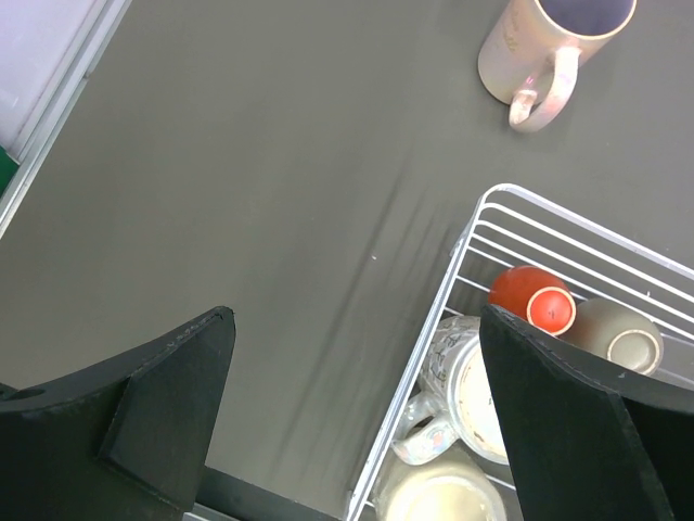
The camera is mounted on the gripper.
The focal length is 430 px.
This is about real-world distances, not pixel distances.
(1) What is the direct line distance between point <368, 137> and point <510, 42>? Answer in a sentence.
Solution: Point <510, 42> lies at a distance from point <368, 137> of about 14.7 centimetres.
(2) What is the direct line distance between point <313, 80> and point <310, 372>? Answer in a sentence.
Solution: Point <310, 372> lies at a distance from point <313, 80> of about 28.0 centimetres.
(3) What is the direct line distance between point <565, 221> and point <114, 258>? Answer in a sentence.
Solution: Point <114, 258> lies at a distance from point <565, 221> of about 42.9 centimetres.
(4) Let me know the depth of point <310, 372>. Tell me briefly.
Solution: The range from the camera to point <310, 372> is 38.0 centimetres.
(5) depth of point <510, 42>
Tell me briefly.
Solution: The camera sees point <510, 42> at a depth of 36.1 centimetres.
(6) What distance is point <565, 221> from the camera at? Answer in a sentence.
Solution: In this image, the depth of point <565, 221> is roughly 41.7 centimetres.
